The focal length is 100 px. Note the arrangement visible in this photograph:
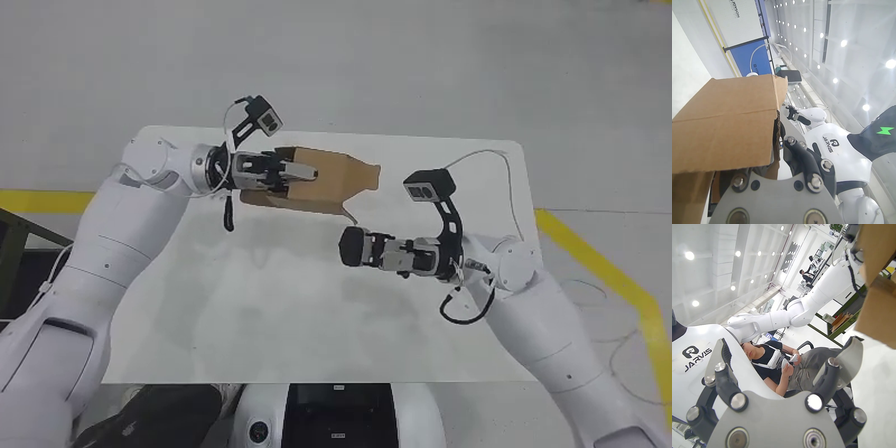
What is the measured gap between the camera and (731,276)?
14.408ft

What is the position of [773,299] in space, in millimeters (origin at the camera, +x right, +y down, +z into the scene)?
(-715, -2317, 6289)

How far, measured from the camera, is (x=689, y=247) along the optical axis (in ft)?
8.64

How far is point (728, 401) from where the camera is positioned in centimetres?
5.7

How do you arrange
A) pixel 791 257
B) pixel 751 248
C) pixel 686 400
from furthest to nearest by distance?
pixel 791 257, pixel 751 248, pixel 686 400

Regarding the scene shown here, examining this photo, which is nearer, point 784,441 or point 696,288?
point 784,441

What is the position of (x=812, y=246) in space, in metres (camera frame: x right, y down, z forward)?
(1.527, -4.734, 4.914)

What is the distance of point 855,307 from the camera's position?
86.7 cm

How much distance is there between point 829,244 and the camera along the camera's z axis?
4.44 meters

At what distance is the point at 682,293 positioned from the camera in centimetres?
321.8

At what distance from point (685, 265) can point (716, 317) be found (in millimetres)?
2346

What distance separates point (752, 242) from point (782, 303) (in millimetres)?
3256

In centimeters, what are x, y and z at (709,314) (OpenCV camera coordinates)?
(-334.3, -95.8, 428.1)

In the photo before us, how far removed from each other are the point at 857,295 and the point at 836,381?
1155 mm

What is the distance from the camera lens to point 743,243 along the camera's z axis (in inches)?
144.29

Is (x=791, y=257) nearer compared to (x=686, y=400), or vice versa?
(x=686, y=400)

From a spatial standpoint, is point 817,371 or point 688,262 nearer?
point 817,371

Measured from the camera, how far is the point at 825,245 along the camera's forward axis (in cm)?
453.8

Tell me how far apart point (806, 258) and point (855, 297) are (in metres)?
5.83

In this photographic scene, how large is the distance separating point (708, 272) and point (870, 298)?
515.8 cm

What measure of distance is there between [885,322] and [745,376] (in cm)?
34.5

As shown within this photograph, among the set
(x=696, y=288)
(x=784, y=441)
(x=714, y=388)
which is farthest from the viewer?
(x=696, y=288)

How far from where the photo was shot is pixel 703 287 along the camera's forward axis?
145.41 inches
